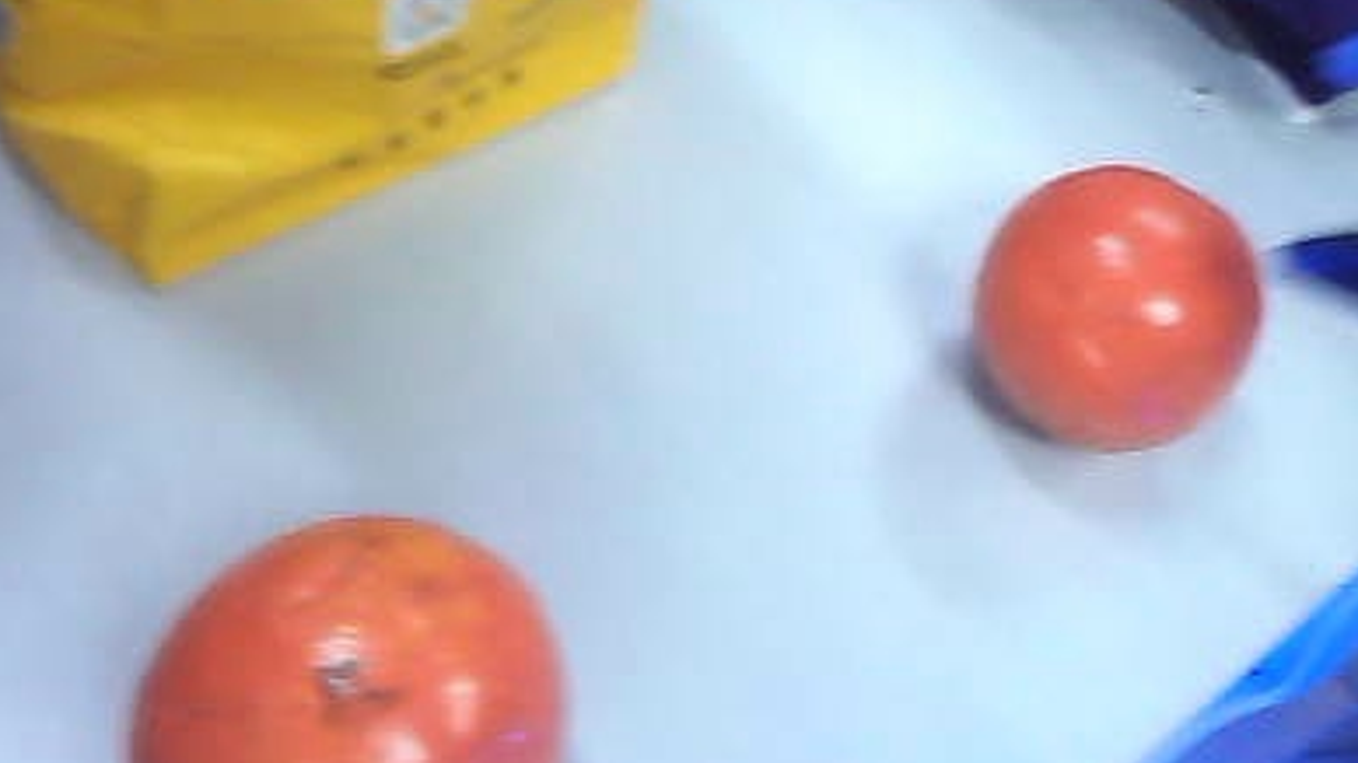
1. Can you estimate how wide the orange actually is in cm?
7.5
2. depth of the orange
I need it in cm.
39.7
3. I'd like the distance from the camera to the paler fruit. I need it in cm.
27.0
4. Length of the straight line joining the paler fruit at [348, 729] and the orange at [1118, 306] in cm?
20.8
